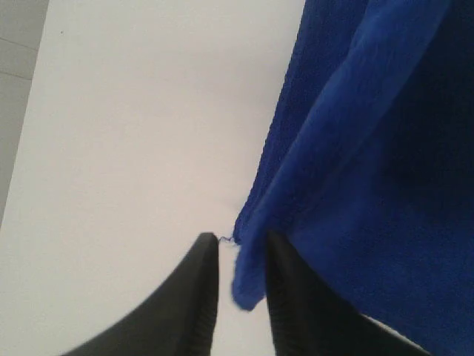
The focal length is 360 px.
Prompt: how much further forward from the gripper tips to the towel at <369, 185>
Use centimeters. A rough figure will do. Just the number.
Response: 7

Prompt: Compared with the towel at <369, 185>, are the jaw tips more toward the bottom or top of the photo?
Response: bottom

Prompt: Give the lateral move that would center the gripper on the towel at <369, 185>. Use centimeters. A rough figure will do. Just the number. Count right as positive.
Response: +7

